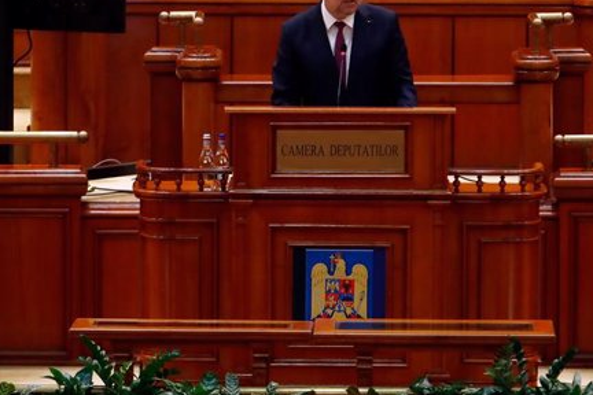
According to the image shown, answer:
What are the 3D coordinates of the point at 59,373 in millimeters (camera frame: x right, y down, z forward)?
(-596, 444, 11280)

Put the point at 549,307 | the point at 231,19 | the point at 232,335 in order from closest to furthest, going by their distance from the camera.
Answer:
1. the point at 232,335
2. the point at 549,307
3. the point at 231,19

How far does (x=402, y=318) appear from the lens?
13.8m

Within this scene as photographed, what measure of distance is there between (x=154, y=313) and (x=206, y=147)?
0.82 m

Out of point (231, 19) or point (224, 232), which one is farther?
point (231, 19)

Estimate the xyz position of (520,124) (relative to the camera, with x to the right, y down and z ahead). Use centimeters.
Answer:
(83, -27, 1651)

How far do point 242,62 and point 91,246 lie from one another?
3237 mm

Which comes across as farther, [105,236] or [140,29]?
[140,29]

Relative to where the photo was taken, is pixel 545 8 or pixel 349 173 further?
pixel 545 8

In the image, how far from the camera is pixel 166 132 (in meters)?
17.3

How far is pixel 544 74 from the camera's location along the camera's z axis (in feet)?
53.8

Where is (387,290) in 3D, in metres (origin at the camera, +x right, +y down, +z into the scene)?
(0.28, 0.29, 13.83)

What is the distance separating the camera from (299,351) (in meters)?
14.0

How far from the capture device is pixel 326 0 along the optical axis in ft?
47.9

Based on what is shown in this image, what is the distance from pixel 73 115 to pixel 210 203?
3848mm

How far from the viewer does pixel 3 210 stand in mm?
14725

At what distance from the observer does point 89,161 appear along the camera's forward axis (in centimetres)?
1796

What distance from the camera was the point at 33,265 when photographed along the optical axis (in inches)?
582

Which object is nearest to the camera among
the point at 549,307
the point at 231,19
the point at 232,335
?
the point at 232,335

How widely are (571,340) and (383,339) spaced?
9.01ft

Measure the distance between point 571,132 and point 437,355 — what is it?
3550 mm

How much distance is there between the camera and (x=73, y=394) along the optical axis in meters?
11.2

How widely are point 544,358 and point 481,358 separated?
2.61 feet
